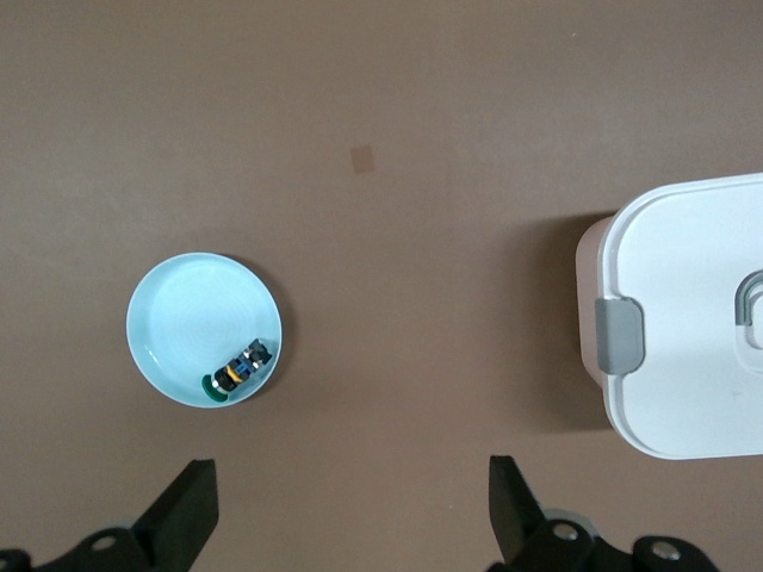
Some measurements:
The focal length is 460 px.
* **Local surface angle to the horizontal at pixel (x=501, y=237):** 0°
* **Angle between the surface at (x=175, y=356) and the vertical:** 88°
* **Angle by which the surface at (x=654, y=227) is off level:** 1°
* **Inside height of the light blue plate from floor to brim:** 0.015 m
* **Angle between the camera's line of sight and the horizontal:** 83°
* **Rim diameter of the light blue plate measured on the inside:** 0.173 m
